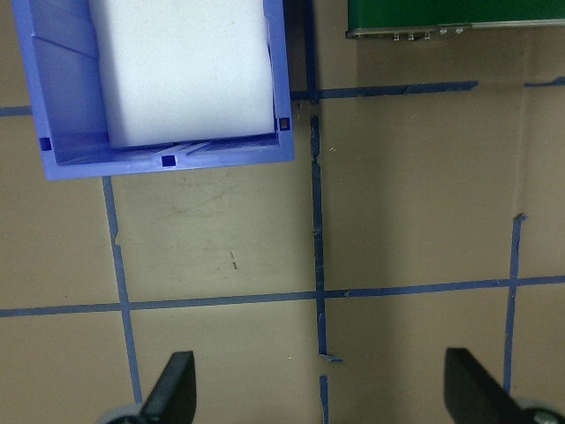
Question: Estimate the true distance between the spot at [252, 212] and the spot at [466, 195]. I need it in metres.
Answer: 0.252 meters.

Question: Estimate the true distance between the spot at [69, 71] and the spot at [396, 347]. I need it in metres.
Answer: 0.477 meters.

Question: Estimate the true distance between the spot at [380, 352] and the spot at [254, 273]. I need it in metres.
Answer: 0.193 meters.

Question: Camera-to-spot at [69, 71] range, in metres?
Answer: 0.369 meters.

